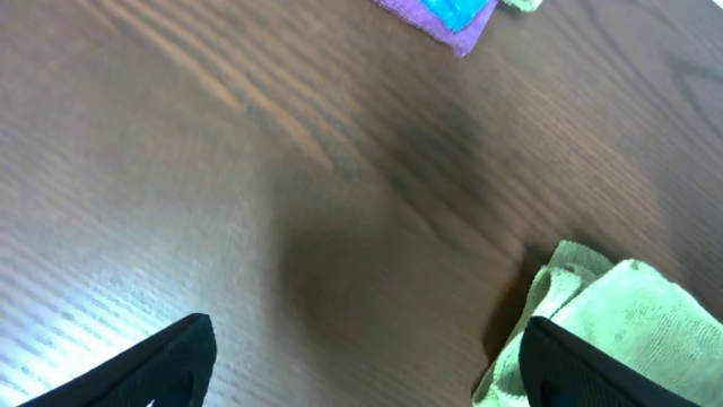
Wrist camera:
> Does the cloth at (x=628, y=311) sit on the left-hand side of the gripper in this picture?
no
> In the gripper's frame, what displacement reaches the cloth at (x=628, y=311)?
right 14.6 cm; down 6.9 cm; forward 8.3 cm
